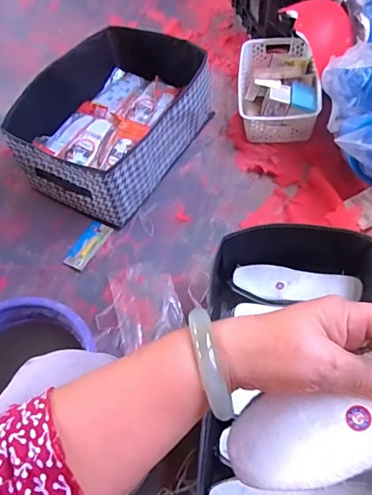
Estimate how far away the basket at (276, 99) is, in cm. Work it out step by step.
Edge pixels: (280, 37), (280, 143)
Physical span: about 27.2 cm
Span in the image = 143 - 37 = 106 px
Focal length: about 440 px
Depth = focal length * physical span / span in the image = 440 * 27.2 / 106 = 112.9 cm
